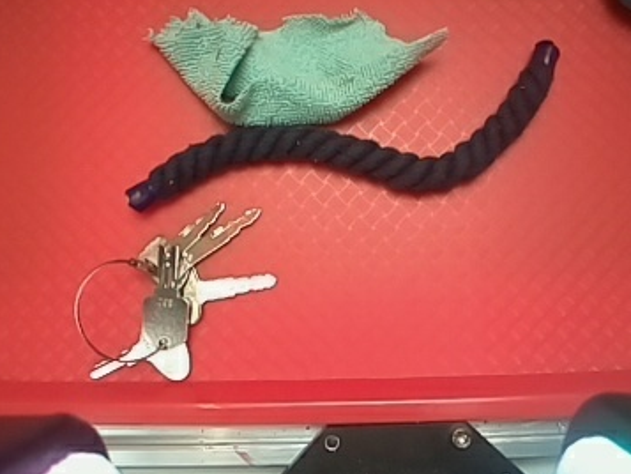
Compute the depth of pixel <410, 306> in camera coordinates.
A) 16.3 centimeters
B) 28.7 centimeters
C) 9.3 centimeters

B

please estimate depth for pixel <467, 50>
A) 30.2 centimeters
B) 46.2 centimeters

A

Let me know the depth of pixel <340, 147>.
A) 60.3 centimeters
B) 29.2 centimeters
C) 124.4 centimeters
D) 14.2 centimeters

B

